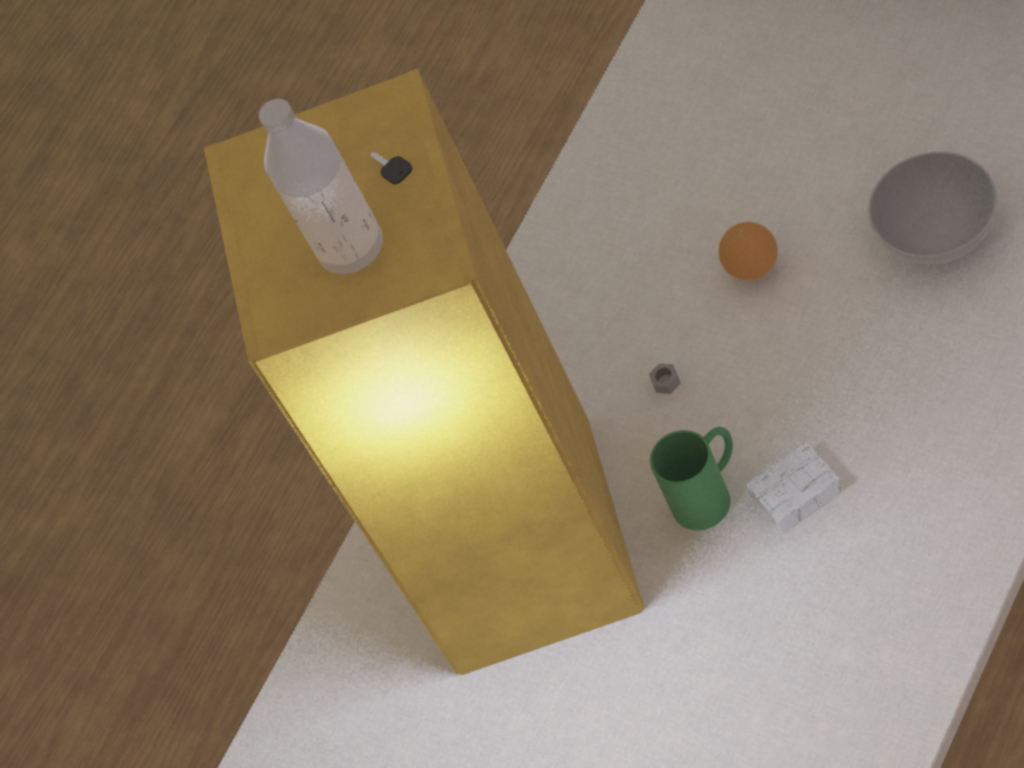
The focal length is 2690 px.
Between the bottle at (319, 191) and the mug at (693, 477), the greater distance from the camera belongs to the mug.
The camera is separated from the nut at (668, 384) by 3.25 m.
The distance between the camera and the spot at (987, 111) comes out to 3.36 m.
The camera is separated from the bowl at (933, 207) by 3.30 m.
